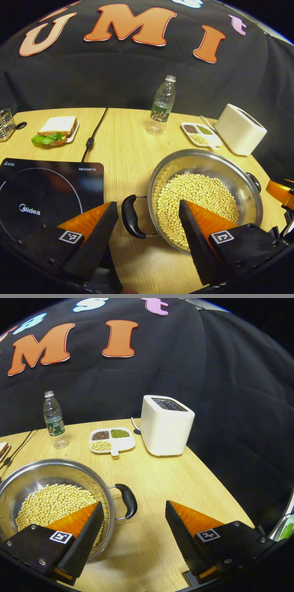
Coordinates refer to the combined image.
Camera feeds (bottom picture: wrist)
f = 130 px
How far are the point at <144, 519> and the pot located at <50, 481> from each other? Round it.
24 cm
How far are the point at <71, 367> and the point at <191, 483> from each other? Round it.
72 cm
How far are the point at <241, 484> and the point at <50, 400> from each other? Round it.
98 cm
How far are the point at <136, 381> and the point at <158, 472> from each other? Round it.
54 cm
